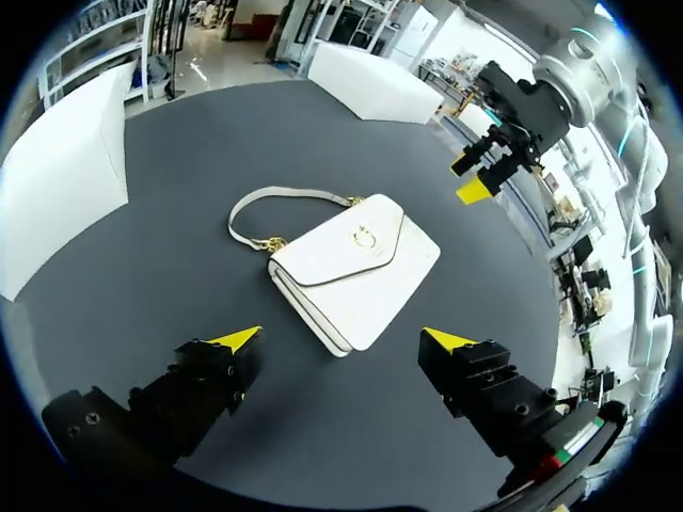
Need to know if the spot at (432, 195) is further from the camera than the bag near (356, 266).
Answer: Yes.
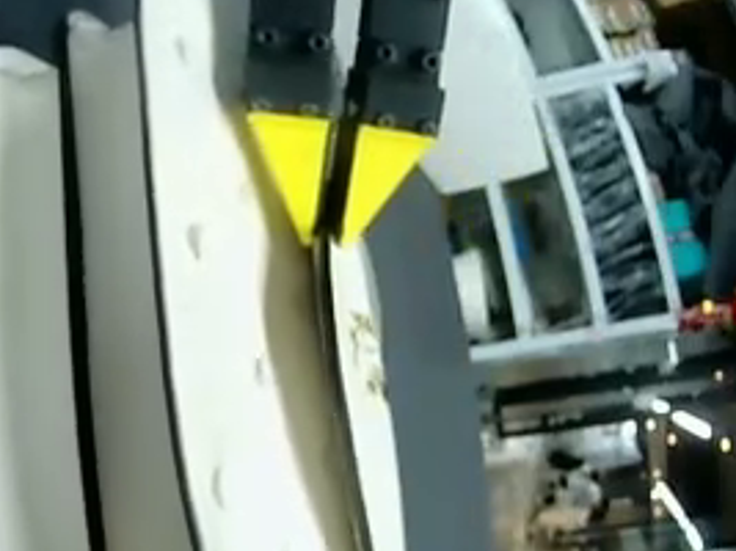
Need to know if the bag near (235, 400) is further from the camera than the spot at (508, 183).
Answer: No.
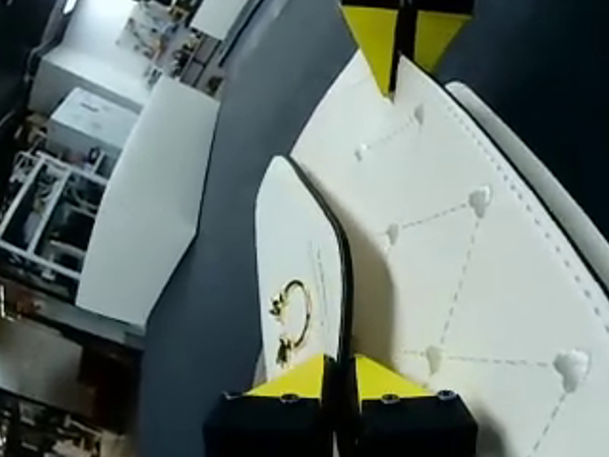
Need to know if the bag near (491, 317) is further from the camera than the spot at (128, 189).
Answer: No.
